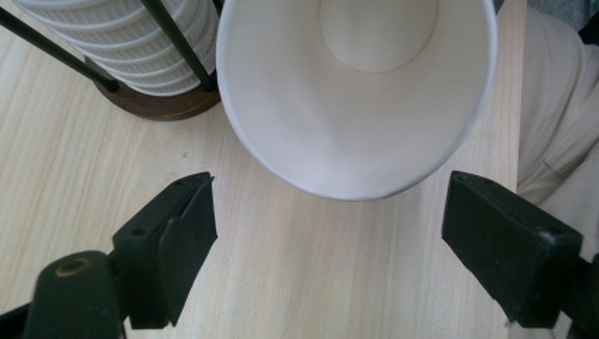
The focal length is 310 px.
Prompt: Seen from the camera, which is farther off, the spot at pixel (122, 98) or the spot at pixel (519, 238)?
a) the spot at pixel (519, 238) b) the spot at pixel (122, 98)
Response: b)

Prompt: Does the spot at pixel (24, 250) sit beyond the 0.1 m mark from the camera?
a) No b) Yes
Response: b)

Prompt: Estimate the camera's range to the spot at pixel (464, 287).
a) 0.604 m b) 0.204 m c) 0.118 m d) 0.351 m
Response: b)

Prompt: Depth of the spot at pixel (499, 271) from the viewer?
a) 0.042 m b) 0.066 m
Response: b)

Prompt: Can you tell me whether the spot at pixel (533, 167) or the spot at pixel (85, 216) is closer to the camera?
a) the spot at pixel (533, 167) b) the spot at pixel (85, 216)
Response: b)

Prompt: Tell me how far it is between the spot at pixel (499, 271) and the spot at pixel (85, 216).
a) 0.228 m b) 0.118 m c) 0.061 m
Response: a)

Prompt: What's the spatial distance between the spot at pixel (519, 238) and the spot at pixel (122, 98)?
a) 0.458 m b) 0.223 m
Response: b)

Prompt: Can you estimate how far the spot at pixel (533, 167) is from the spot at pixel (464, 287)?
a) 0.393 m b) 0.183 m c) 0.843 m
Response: b)

